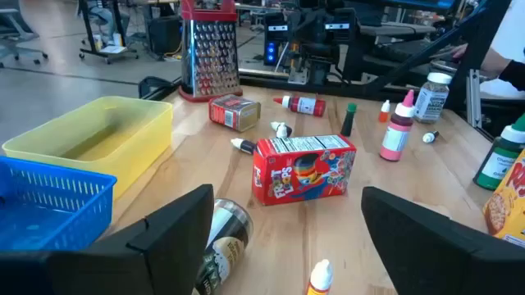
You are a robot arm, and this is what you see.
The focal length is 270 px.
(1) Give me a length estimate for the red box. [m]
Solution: 0.116 m.
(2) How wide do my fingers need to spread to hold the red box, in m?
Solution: 0.075 m.
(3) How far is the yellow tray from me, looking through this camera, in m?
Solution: 0.391 m.
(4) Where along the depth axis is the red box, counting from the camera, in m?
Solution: 0.297 m.
